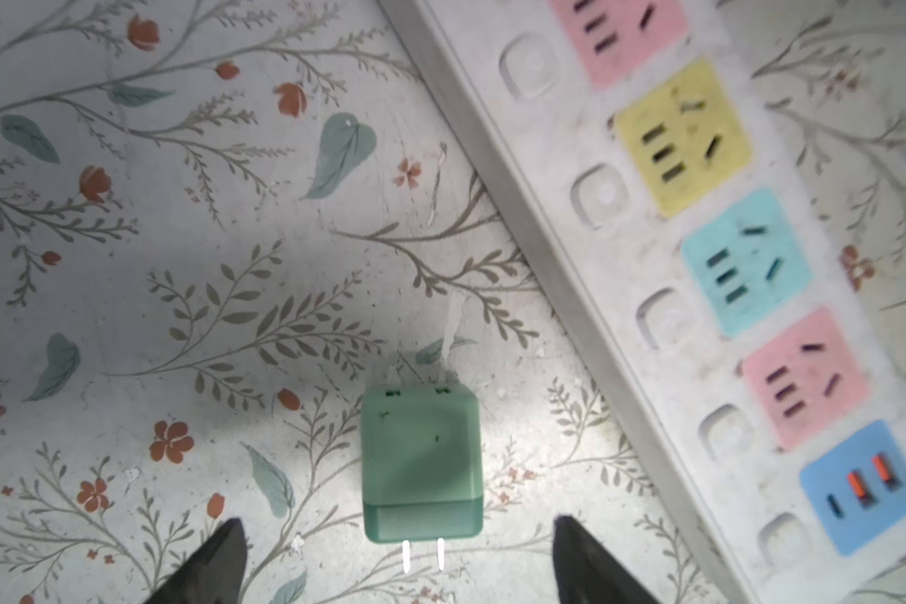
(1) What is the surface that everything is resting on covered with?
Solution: A floral and leaf pattern
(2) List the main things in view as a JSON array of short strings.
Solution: ["green charger plug", "white power strip", "floral-patterned surface", "dark gripper fingertips"]
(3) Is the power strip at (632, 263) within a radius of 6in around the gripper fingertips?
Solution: Yes.
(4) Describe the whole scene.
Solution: A small green block-shaped plug lies on a pale surface printed with leaves and orange-red flowers. To its right, a long white power strip with pink, yellow and blue socket panels runs diagonally across the view. Two dark, blurry gripper tips show at the bottom edge.
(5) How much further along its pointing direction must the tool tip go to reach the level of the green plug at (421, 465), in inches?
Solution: 1.1in.
